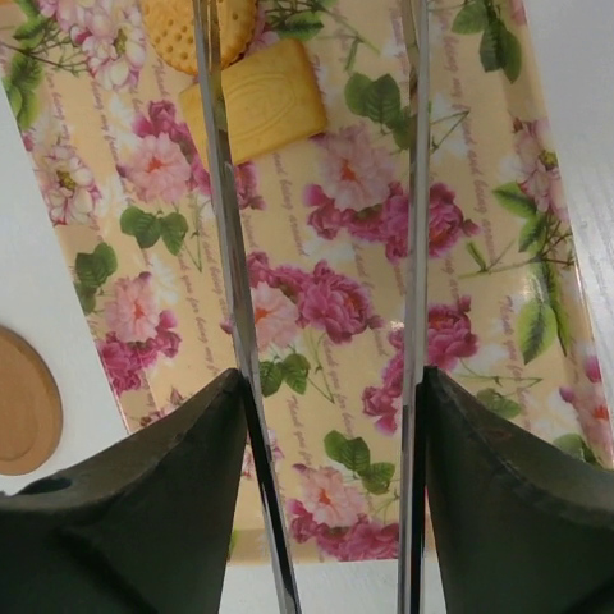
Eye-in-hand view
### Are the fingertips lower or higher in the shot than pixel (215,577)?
The fingertips are higher in the shot.

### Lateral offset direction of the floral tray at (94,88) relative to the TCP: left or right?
Left, no doubt.

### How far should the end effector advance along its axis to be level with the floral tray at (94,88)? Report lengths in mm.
152 millimeters more.

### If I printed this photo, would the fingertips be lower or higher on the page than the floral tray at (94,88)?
The fingertips are lower in the photo.

